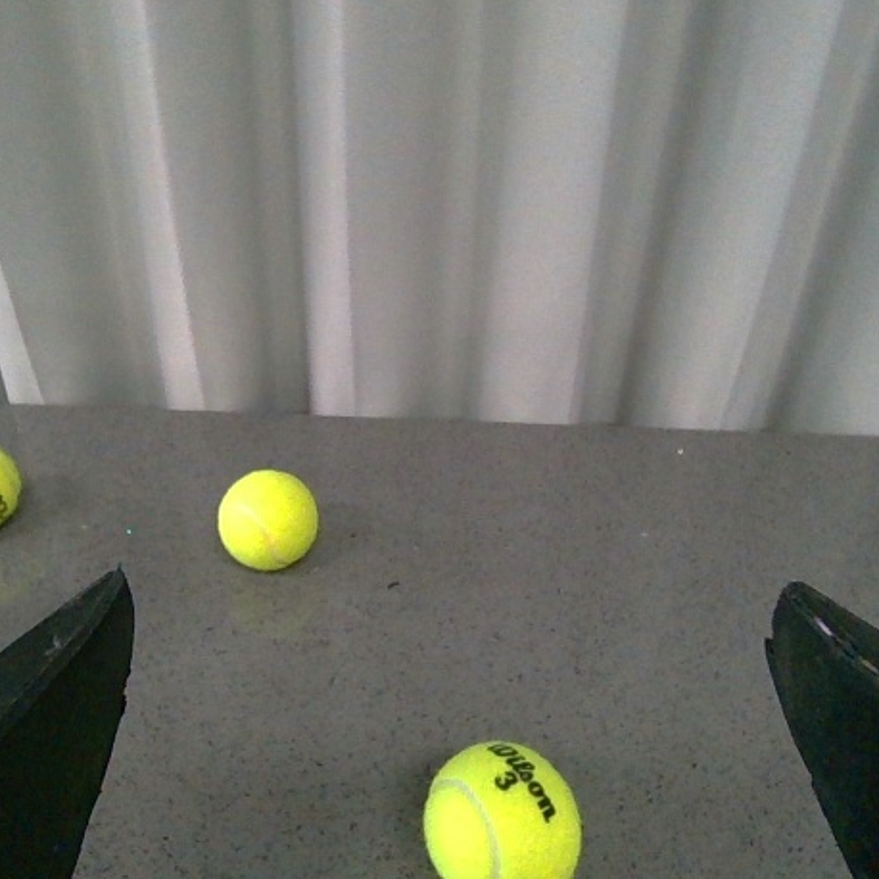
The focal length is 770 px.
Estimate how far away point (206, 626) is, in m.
0.48
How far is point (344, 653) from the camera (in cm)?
45.8
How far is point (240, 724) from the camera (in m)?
0.41
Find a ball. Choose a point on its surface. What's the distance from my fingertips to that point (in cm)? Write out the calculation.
Where the fingertips would meet: at (436, 599), depth ≈ 10.0 cm
Ball: at (501, 810), depth ≈ 30.5 cm
Ahead = object depth - fingertip depth = 30.5 - 10.0 = 20.5 cm
Right of the fingertips ≈ 4.2 cm
Down from the fingertips ≈ 13.2 cm
Distance = √(ahead² + right² + down²) = √(20.5² + 4.2² + 13.2²) = 24.7 cm
